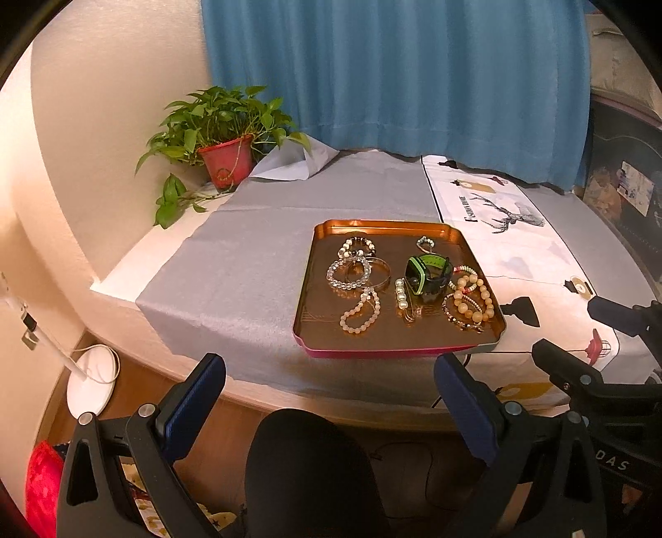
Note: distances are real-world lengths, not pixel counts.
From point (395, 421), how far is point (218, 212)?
0.669 meters

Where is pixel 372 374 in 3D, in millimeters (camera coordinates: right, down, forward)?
(52, 114, 295)

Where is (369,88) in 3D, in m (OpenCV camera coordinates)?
(0.120, -0.581, 0.601)

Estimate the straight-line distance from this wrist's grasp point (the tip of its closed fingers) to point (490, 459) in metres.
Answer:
0.095

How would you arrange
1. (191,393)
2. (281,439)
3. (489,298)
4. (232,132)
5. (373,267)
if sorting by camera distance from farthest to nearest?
(232,132), (373,267), (489,298), (281,439), (191,393)

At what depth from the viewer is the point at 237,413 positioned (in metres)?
0.703

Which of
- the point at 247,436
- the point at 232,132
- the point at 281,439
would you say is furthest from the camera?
the point at 247,436

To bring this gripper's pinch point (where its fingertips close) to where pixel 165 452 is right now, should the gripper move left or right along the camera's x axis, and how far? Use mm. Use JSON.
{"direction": "left", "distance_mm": 51}

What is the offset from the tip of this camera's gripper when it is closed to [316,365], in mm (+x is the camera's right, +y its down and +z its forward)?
(-15, 70, 174)

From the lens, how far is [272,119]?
47.8 cm

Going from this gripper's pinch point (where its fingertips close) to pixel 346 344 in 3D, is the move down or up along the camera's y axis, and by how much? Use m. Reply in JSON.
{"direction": "down", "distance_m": 0.035}

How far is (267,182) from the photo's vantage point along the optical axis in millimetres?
649

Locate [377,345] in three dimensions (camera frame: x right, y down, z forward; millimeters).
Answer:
(52, 71, 271)

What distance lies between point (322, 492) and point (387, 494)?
537mm

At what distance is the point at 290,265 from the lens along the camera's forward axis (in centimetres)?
38.0

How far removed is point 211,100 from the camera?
1.621 feet

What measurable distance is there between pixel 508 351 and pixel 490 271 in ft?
0.475

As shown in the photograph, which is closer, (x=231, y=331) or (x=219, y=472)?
(x=231, y=331)

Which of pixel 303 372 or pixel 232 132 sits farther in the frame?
pixel 232 132

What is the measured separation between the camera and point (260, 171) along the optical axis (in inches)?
25.22

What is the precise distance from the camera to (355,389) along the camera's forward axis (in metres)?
0.337

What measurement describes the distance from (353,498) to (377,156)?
84.1 centimetres

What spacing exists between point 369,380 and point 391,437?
0.458 meters

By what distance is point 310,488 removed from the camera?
16.3cm

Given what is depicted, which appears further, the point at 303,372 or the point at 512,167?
the point at 512,167

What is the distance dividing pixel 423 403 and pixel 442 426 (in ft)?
1.063

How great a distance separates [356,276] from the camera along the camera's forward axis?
0.350 m
